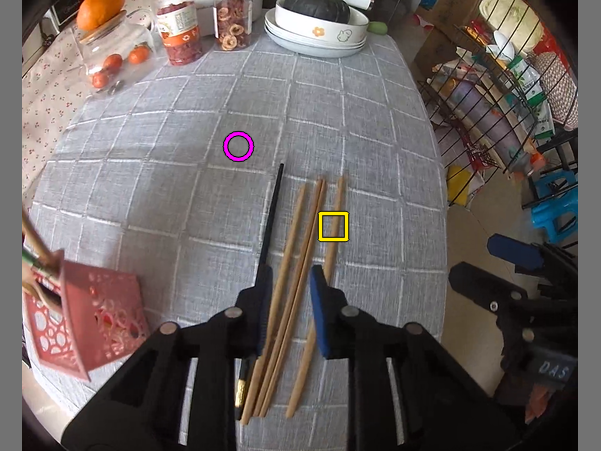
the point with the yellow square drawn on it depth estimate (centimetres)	18.5
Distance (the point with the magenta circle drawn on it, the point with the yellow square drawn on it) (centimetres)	12.1
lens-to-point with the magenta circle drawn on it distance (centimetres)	20.1
